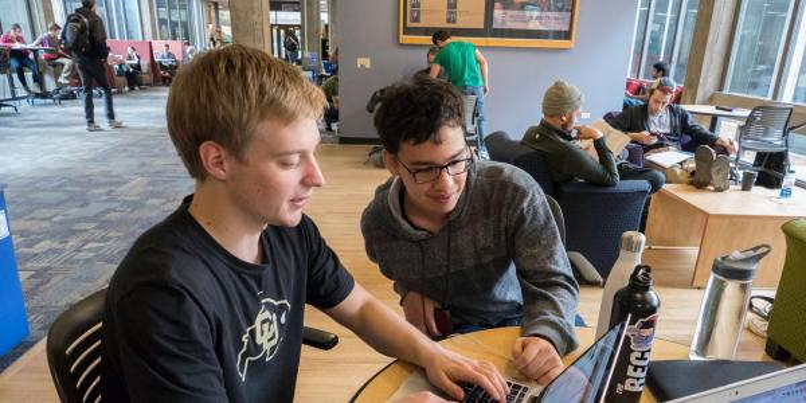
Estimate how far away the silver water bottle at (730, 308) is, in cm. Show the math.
Edge pixels: (744, 249), (706, 359)
Actual span ≈ 25.8 cm
Apparent span = √((744 - 706)² + (359 - 249)²) = 116 px
Focal length ≈ 500 px
Depth = focal length · actual span / apparent span = 500 · 25.8 / 116 = 111.2 cm
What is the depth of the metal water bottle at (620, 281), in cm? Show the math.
Edge pixels: (634, 230), (596, 339)
Actual span ≈ 21.3 cm
Apparent span = √((634 - 596)² + (339 - 230)²) = 115 px
Depth = focal length · actual span / apparent span = 500 · 21.3 / 115 = 92.6 cm
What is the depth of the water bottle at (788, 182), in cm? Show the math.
Edge pixels: (791, 169), (783, 200)
Actual span ≈ 18.4 cm
Apparent span = √((791 - 783)² + (200 - 169)²) = 32 px
Depth = focal length · actual span / apparent span = 500 · 18.4 / 32 = 287.5 cm
